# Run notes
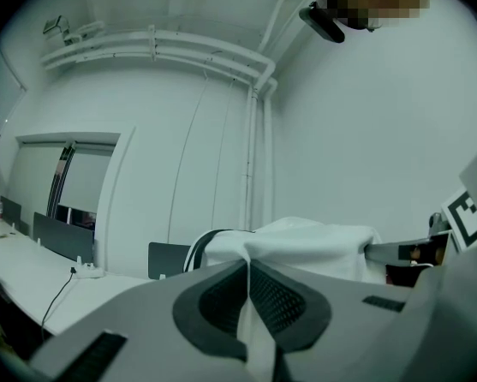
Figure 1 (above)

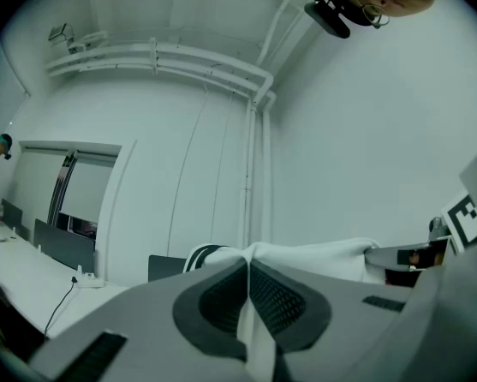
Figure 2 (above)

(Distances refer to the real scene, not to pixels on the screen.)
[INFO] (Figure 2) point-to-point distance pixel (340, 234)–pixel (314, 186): 42.6 cm
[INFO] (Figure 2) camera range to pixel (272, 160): 132.3 cm
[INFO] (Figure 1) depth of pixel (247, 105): 122.5 cm
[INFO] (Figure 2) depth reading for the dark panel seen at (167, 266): 68.2 cm
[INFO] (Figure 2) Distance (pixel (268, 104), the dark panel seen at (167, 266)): 188.2 cm
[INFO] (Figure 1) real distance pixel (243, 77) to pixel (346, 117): 121.8 cm
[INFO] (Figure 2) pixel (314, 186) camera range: 92.8 cm
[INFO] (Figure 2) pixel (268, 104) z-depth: 140.9 cm
